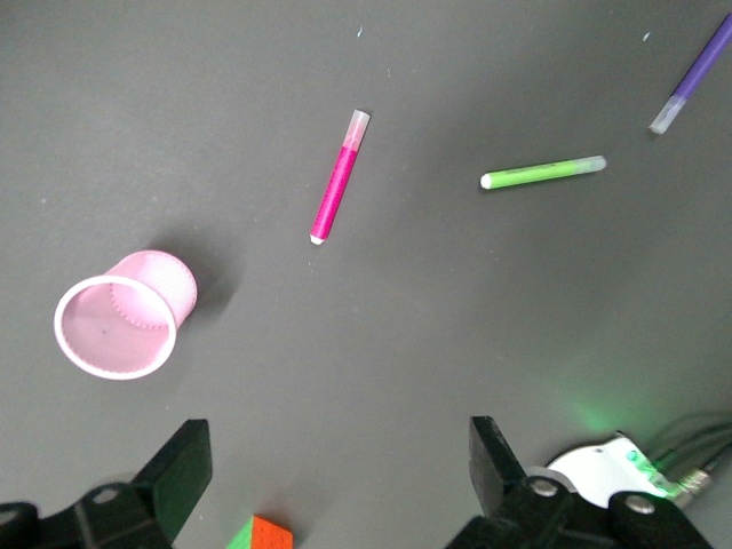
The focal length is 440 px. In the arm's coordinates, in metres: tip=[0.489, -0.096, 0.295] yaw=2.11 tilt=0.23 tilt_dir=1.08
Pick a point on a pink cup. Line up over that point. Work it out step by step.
Pink cup: at (118, 320)
Going straight down, the gripper lands at: (323, 256)
Gap right in the picture ≈ -0.201 m
Gap up in the picture ≈ -0.048 m
Picture right, in the arm's axes = (cos(yaw), sin(yaw)) = (cos(2.11), sin(2.11)) = (-0.513, 0.858)
Picture up, in the arm's axes = (-sin(yaw), cos(yaw)) = (-0.858, -0.513)
Move = gap right × picture right + gap up × picture up = -0.201 × (-0.513, 0.858) + (-0.048) × (-0.858, -0.513) = (0.144, -0.148) m
Target = tip + move = (0.489, -0.096) + (0.144, -0.148) = (0.633, -0.244) m
Length of the move = √(0.144² + (-0.148)²) = 0.206 m
Lined up before the move (within 0.02 m)? 0.206 ≥ 0.02, so no
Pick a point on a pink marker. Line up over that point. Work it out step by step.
Pink marker: at (344, 165)
Going straight down, the gripper lands at: (323, 256)
Gap right in the picture ≈ 0.024 m
Gap up in the picture ≈ 0.091 m
Picture right, in the arm's axes = (cos(yaw), sin(yaw)) = (cos(2.11), sin(2.11)) = (-0.513, 0.858)
Picture up, in the arm's axes = (-sin(yaw), cos(yaw)) = (-0.858, -0.513)
Move = gap right × picture right + gap up × picture up = 0.024 × (-0.513, 0.858) + 0.091 × (-0.858, -0.513) = (-0.090, -0.026) m
Target = tip + move = (0.489, -0.096) + (-0.090, -0.026) = (0.399, -0.122) m
Length of the move = √((-0.090)² + (-0.026)²) = 0.094 m
Lined up before the move (within 0.02 m)? 0.094 ≥ 0.02, so no
